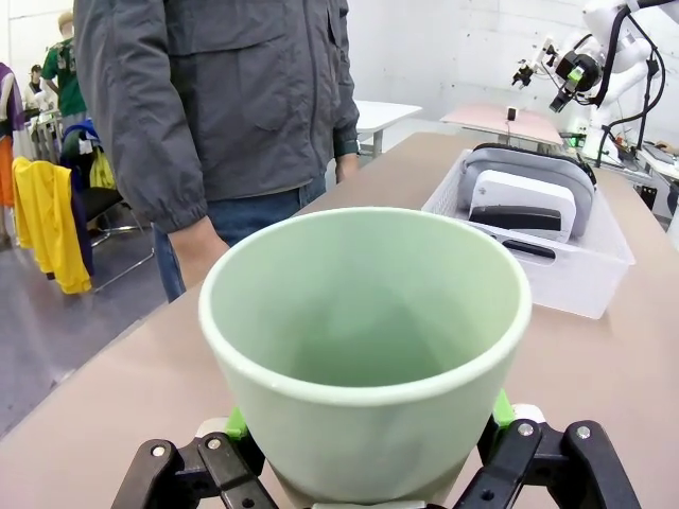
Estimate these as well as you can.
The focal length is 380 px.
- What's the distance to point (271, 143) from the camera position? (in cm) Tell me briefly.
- The z-distance from the camera to point (271, 143) is 50.7 cm.
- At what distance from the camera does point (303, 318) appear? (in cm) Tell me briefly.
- Looking through the camera, point (303, 318) is about 12.5 cm away.
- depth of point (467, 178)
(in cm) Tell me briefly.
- The depth at point (467, 178) is 50.0 cm.
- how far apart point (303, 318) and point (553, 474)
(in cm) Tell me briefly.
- distance from point (303, 318) to point (553, 474) is roughly 9.2 cm
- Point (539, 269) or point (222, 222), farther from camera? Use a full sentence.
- From the camera's viewpoint, the farther of point (539, 269) and point (222, 222) is point (222, 222).
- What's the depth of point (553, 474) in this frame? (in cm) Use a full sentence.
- From where the picture was taken, point (553, 474) is about 8.6 cm away.
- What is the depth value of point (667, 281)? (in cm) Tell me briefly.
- The picture puts point (667, 281) at a depth of 38.6 cm.
